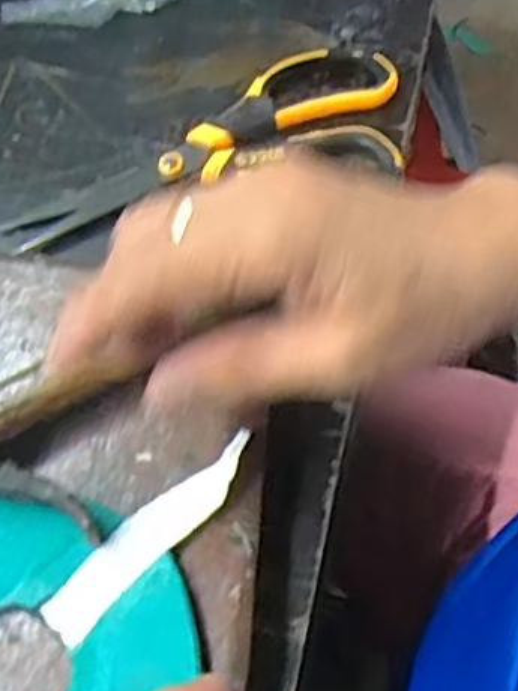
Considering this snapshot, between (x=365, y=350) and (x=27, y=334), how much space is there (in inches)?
6.77

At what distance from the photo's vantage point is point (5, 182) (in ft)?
1.365

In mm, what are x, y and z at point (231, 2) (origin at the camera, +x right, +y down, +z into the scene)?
(-15, -191, 465)

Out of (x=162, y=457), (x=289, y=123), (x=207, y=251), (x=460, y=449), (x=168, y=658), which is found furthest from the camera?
(x=460, y=449)

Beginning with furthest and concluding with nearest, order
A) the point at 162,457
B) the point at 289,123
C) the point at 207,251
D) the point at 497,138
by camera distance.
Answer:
1. the point at 497,138
2. the point at 289,123
3. the point at 162,457
4. the point at 207,251

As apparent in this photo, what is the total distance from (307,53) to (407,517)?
11.44 inches

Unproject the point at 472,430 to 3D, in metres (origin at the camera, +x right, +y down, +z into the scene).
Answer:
(0.126, 0.050, 0.495)

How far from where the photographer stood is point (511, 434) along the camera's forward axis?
48.1 cm

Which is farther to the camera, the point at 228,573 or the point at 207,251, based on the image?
the point at 228,573

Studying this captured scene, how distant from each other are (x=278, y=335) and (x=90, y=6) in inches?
10.00

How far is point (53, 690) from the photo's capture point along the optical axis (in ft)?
0.962

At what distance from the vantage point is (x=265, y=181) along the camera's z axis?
0.237 m

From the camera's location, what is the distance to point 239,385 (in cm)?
25.1

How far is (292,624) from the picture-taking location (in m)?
0.316

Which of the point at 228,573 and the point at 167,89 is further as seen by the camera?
the point at 167,89

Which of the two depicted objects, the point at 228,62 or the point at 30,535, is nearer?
the point at 30,535

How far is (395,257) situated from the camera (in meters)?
0.235

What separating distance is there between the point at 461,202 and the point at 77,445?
0.172m

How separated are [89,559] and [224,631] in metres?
0.054

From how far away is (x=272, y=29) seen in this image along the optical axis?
1.488 feet

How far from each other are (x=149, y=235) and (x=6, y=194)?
0.183 meters

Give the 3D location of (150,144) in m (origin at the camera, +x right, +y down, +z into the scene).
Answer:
(-0.054, -0.101, 0.424)

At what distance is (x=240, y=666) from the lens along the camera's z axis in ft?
0.966
